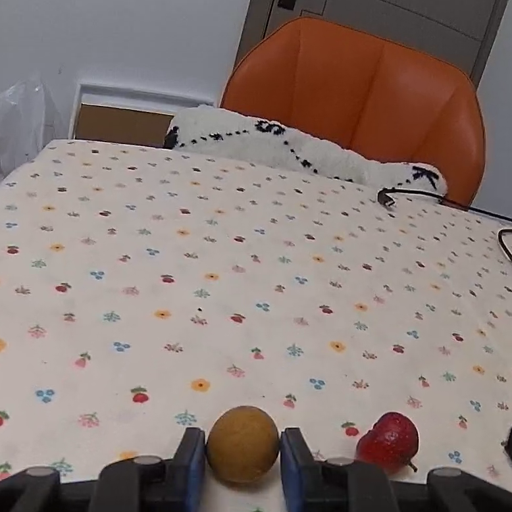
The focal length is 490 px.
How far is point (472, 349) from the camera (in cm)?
28.1
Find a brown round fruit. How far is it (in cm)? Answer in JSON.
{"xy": [242, 443], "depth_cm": 15.6}
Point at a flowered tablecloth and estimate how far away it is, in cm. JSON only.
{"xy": [185, 292], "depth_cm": 25.7}
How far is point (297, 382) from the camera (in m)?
0.221
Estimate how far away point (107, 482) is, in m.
0.093
